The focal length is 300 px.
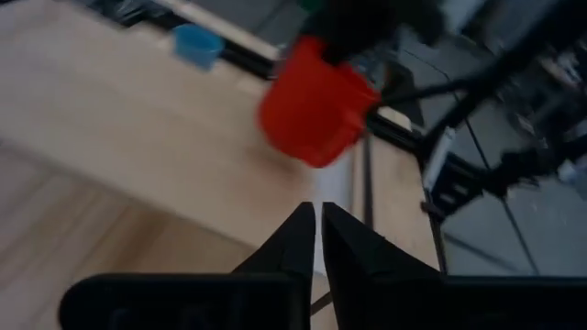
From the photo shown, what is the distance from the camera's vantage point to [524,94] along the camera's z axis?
4.010 metres

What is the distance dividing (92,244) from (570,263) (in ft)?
12.766

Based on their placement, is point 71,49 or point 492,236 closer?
point 71,49

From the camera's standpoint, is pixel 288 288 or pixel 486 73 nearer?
pixel 288 288

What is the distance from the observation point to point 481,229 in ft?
8.331

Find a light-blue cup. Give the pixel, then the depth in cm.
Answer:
(197, 42), 51.7 cm

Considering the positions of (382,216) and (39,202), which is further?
(382,216)

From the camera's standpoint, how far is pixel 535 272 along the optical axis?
2473 millimetres

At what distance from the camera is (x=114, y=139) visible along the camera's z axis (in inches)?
9.80

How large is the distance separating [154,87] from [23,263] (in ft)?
0.699

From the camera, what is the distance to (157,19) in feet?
2.107

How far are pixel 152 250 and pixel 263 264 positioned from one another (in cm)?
33.0

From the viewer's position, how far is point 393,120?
867 millimetres

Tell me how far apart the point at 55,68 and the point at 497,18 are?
5.102 m

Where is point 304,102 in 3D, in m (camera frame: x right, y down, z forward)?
(0.008, -0.054, 0.243)

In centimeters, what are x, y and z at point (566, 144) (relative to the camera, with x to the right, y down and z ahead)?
(63.4, -5.5, 68.8)

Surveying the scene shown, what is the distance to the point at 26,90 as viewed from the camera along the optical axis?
0.795 ft

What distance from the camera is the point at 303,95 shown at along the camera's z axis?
242 mm
